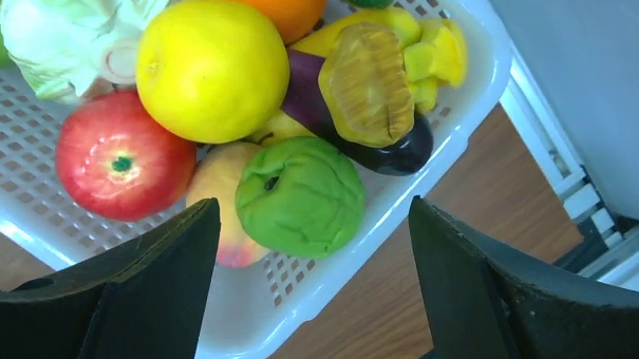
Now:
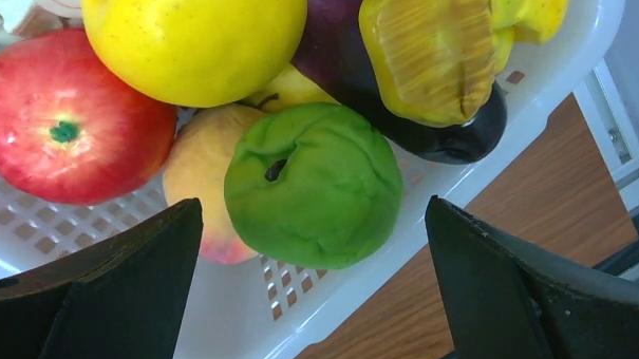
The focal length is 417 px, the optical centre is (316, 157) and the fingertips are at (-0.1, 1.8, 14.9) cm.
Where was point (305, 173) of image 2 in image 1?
[291, 184]
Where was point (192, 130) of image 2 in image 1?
[208, 162]
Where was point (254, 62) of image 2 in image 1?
[253, 111]
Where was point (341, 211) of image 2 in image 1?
[317, 209]
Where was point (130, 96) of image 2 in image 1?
[167, 137]
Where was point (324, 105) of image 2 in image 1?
[304, 137]
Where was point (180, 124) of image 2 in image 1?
[195, 159]
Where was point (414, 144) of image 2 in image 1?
[369, 162]
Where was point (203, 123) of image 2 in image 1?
[216, 156]
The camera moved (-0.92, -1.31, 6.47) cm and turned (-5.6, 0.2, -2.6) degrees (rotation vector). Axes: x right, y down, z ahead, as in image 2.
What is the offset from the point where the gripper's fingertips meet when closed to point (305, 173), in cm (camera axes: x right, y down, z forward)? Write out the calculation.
In image 1: (291, 184)
Lens distortion: small
With the camera's turn undone = (291, 184) rotated by (5.6, -0.2, 2.6) degrees = (289, 142)
Disparity in y = 142 − 173 = -31 px
Pixels from centre = 142 − 157 = -15 px
Depth = (focal length × move down − pixels from centre × move ahead) ÷ disparity = (417 × (-1.31) − (-15) × 6.47) ÷ (-31) = (-546.27 − (-97.05)) ÷ (-31) = -449.22 ÷ (-31) = 14.5 cm
Right of the camera = (x − centre x) × depth ÷ focal length = (305 − 316) × 14.5 ÷ 417 = -0.4 cm
Down from the camera = (y − centre y) × depth ÷ focal length = (173 − 157) × 14.5 ÷ 417 = 0.6 cm
Offset = (right, down, depth) − fingertips = (-0.4, 0.6, 14.5) − (-0.1, 1.8, 14.9) = (-0.3, -1.2, -0.4) cm
If I closed now, would that point be between the fingertips? maybe
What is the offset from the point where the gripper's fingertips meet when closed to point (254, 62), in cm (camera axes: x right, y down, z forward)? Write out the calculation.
In image 1: (253, 111)
Lens distortion: small
With the camera's turn undone = (253, 111) rotated by (5.6, -0.2, 2.6) degrees = (254, 66)
Disparity in y = 66 − 62 = 4 px, too small to triangulate
Depth by eye ≈ 14.3 cm
Right of the camera = (x − centre x) × depth ÷ focal length = (254 − 316) × 14.3 ÷ 417 = -2.1 cm
Down from the camera = (y − centre y) × depth ÷ focal length = (62 − 157) × 14.3 ÷ 417 = -3.3 cm
Offset = (right, down, depth) − fingertips = (-2.1, -3.3, 14.3) − (-0.1, 1.8, 14.9) = (-2.0, -5.1, -0.6) cm
If I closed now, would that point be between the fingertips? no
